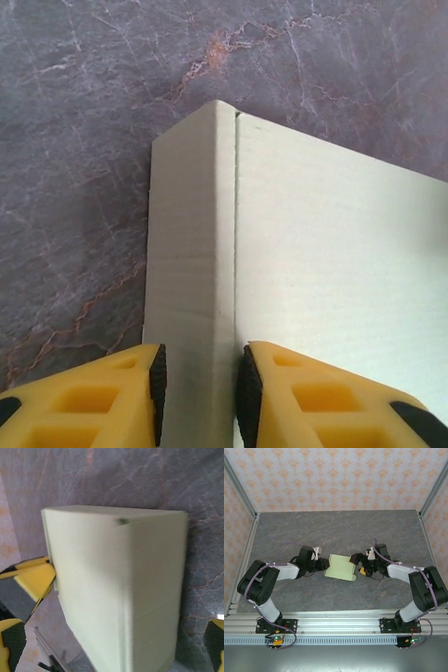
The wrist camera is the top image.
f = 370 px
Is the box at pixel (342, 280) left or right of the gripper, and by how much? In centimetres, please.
My estimate is 4.5 centimetres right.
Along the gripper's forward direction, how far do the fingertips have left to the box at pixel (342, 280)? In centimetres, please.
Approx. 3.0 centimetres.
